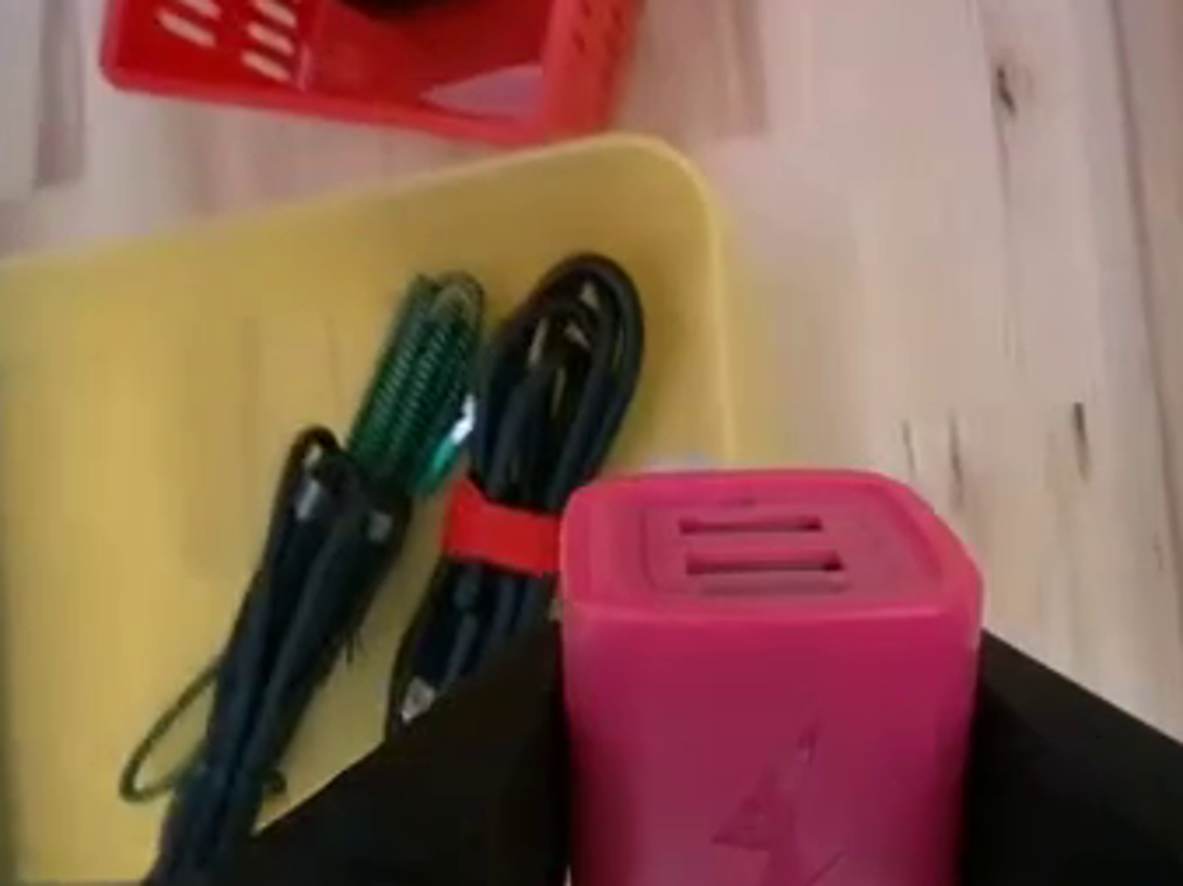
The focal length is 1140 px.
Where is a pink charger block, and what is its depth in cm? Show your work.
Pixel: (768, 590)
Edges: (572, 754), (964, 754)
Size in the image = 964 - 572 = 392 px
Actual size ~ 3.0 cm
Distance from the camera = focal length * actual size / size in the image = 1140 * 3.0 / 392 = 8.7 cm
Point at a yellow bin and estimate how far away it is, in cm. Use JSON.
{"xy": [12, 421], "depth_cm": 33.0}
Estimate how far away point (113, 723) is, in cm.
32.1
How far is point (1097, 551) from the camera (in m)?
0.243
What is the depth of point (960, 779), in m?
0.088
